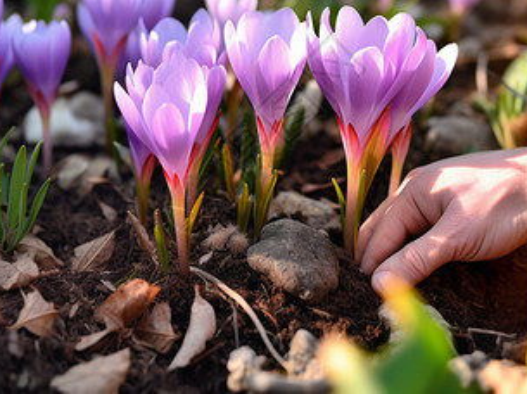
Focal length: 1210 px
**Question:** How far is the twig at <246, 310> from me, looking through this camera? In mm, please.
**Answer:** 621 millimeters

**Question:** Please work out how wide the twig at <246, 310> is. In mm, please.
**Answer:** 3 millimeters

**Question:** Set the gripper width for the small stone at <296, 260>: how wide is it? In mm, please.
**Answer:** 47 millimeters

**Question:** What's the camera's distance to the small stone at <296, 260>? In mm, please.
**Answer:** 635 millimeters

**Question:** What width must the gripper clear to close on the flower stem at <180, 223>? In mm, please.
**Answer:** 5 millimeters

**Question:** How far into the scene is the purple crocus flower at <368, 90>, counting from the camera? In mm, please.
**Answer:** 609 millimeters

